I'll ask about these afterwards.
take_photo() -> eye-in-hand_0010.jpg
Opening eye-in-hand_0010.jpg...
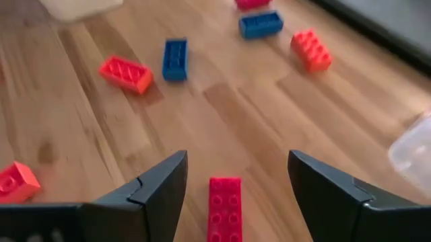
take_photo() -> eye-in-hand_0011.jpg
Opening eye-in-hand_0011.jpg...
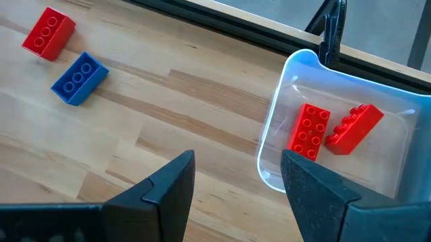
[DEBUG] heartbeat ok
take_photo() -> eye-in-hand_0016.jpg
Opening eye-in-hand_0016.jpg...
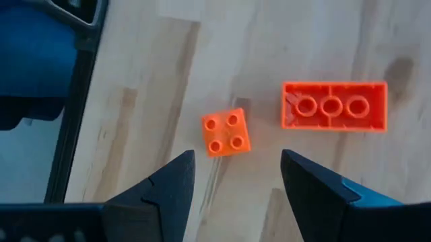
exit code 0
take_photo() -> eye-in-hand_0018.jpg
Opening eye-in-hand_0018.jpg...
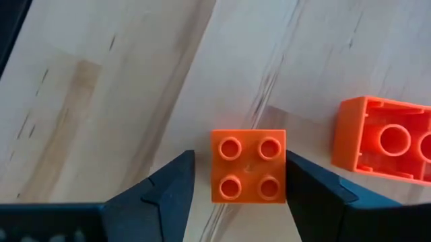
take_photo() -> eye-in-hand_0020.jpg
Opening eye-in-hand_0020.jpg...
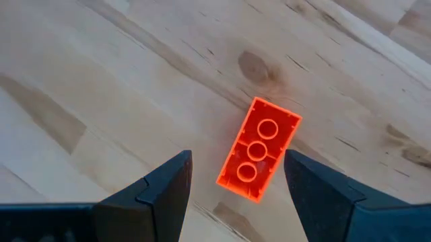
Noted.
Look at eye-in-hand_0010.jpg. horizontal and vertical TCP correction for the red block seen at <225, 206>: 0 inches to the left / 4 inches down
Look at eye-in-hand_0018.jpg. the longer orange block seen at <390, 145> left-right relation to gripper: right
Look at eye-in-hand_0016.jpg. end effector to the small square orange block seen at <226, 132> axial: 2 inches
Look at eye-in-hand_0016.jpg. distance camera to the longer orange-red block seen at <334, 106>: 6 inches
